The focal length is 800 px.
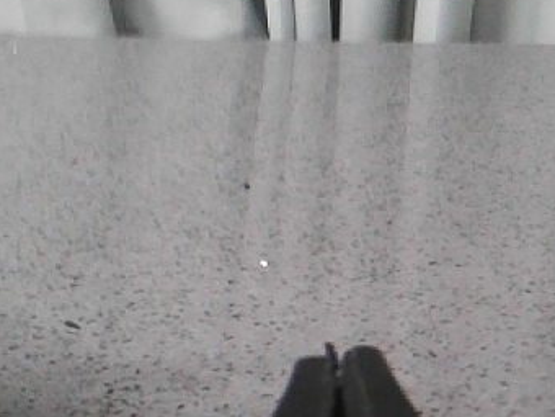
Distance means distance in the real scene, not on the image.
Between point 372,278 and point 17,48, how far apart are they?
0.368 meters

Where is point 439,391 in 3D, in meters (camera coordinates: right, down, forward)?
(0.051, 0.057, 0.247)

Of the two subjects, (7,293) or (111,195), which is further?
(111,195)

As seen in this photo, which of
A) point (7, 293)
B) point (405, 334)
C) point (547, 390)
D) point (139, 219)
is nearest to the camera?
point (547, 390)

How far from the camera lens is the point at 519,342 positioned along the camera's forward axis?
268 mm

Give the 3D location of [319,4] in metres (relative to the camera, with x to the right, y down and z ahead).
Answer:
(0.033, -0.161, 0.629)

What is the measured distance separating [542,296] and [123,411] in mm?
155

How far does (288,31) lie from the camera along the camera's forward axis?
63.5 cm

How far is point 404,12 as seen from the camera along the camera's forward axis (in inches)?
25.95

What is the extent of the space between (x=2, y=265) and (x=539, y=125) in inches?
11.65

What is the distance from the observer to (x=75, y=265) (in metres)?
0.315

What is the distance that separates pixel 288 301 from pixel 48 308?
3.31 inches

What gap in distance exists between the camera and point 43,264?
31.7 cm

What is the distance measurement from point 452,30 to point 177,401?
476 mm

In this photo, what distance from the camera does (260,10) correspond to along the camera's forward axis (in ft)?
2.134

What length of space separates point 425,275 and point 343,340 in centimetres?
5.4

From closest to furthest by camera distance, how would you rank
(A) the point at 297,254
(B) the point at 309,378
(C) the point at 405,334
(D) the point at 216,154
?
(B) the point at 309,378
(C) the point at 405,334
(A) the point at 297,254
(D) the point at 216,154

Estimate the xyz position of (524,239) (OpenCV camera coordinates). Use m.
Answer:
(0.104, 0.013, 0.331)

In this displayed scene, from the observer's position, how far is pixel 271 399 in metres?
0.245

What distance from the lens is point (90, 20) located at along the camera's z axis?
2.029 feet

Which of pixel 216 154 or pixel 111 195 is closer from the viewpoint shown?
pixel 111 195

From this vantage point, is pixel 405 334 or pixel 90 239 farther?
pixel 90 239

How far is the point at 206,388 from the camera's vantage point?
25.0 cm
